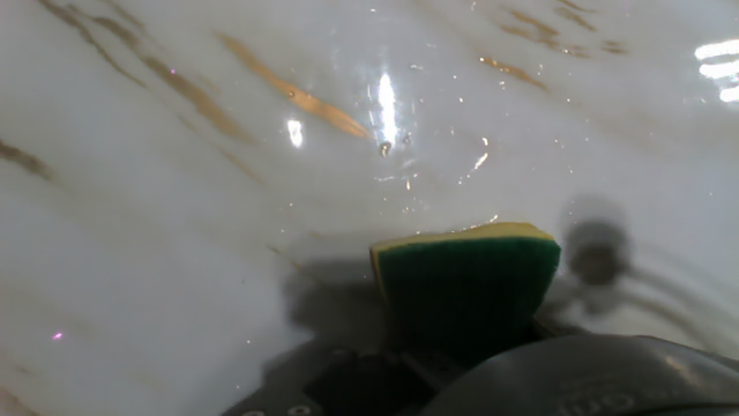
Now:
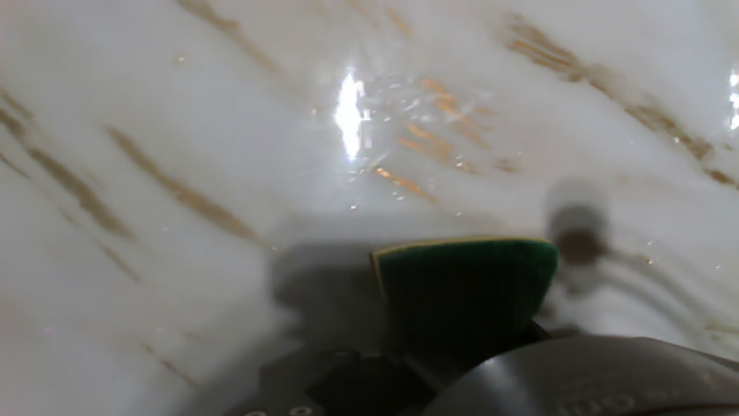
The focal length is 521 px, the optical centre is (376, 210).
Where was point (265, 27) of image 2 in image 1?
out of view
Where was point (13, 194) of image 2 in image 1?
[131, 103]
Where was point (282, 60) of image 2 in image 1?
out of view
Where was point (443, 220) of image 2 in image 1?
[554, 105]
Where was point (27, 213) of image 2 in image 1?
[145, 121]
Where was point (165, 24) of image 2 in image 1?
out of view
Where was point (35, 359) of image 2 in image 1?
[161, 266]
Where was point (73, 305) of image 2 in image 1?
[196, 210]
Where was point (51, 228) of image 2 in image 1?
[170, 134]
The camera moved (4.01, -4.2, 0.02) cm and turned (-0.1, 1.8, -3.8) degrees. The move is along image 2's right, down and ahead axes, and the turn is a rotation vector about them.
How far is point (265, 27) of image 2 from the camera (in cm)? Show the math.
Match in image 1: out of view, so can't triangulate
Depth by eye ≈ 20.4 cm
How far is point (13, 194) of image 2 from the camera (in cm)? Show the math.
Match in image 1: (131, 103)
Lens distortion: small
With the camera's turn undone = (131, 103) rotated by (0.1, -1.8, 3.8) degrees = (118, 84)
Shift in y = 84 − 194 = -110 px
Pixels from centre = 84 − 210 = -126 px
Depth = (focal length × move down − pixels from centre × move ahead) / shift = (521 × (-4.2) − (-126) × 0.02) / (-110) = (-2188.2 − (-2.52)) / (-110) = -2185.68 / (-110) = 19.9 cm
